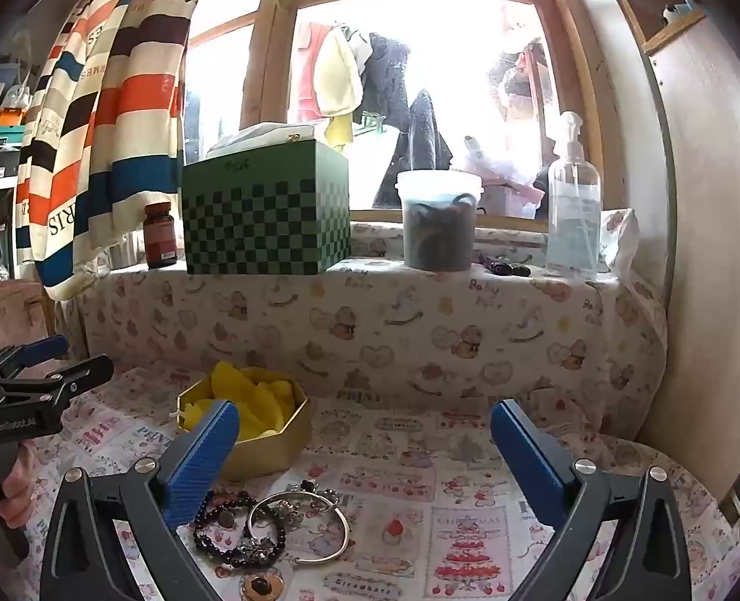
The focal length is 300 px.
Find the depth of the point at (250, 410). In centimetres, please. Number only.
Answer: 26.9
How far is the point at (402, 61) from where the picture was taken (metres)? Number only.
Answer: 0.677
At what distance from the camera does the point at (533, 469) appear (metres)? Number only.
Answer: 0.067
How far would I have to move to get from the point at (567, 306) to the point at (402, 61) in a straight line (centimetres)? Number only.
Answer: 82.6
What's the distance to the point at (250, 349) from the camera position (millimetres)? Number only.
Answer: 354
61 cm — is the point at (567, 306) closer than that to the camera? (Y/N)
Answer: Y
